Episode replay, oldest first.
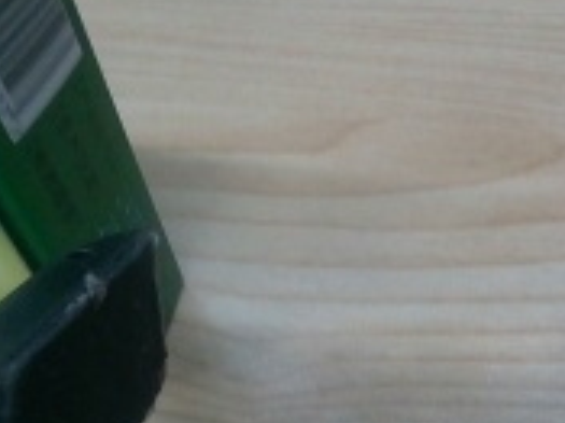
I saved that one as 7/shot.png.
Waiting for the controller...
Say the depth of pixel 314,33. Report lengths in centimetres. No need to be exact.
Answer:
21 cm
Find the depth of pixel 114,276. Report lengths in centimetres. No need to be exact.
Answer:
8 cm
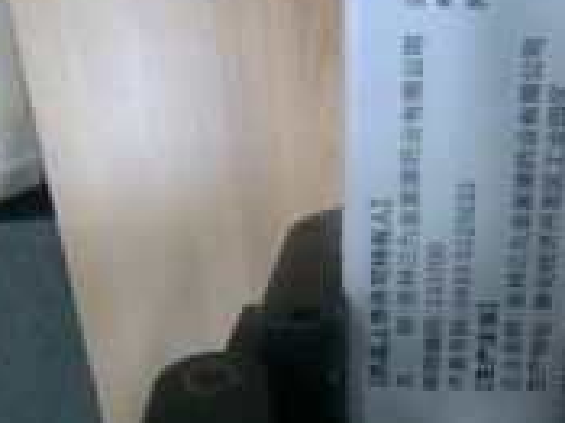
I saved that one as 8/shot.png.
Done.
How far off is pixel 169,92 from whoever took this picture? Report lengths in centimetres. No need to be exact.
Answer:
31 cm
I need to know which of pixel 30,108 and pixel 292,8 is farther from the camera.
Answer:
Pixel 30,108
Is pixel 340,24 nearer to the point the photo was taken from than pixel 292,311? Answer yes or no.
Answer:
No
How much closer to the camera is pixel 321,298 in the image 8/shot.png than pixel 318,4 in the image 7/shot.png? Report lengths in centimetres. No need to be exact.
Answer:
14 cm
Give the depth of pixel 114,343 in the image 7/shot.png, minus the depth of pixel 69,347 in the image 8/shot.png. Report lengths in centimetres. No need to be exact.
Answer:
-95 cm
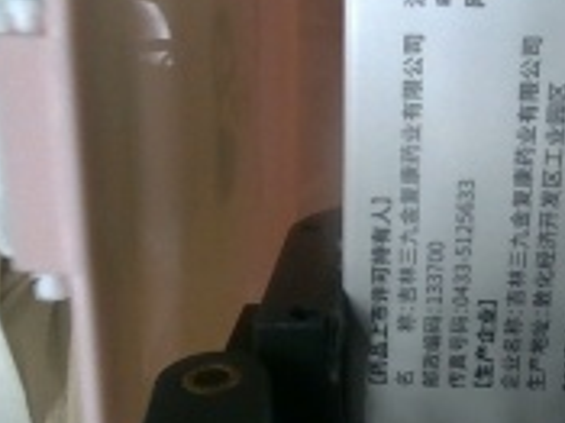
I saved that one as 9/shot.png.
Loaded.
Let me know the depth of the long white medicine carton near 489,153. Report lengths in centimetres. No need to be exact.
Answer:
7 cm
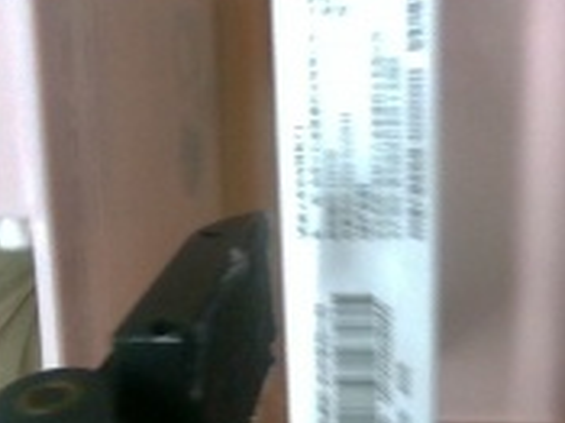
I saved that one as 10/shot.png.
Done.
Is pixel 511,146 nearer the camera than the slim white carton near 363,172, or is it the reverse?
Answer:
The slim white carton near 363,172
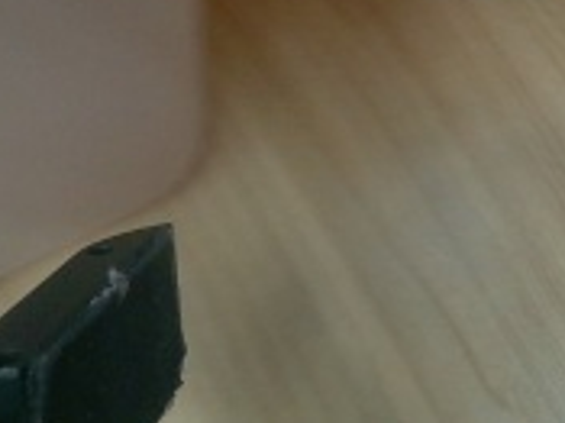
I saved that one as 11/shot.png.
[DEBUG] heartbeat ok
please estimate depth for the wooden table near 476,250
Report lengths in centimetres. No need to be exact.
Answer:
19 cm
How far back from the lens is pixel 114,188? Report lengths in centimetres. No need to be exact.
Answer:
17 cm
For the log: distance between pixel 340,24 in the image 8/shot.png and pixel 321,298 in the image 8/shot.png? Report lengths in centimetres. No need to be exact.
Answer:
23 cm
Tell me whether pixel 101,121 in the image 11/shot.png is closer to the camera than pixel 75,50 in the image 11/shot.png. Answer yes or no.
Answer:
No
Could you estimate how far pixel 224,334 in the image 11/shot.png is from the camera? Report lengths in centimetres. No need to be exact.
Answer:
18 cm
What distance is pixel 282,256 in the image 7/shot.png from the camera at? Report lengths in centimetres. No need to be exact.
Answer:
15 cm
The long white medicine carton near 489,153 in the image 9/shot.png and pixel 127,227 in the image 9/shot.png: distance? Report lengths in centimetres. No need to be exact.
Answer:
6 cm
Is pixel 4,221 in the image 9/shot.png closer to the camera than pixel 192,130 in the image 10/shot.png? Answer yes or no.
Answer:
Yes
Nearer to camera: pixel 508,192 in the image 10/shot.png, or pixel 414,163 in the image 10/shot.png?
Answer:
Pixel 414,163 in the image 10/shot.png
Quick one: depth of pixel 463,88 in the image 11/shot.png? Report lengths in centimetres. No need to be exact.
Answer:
20 cm
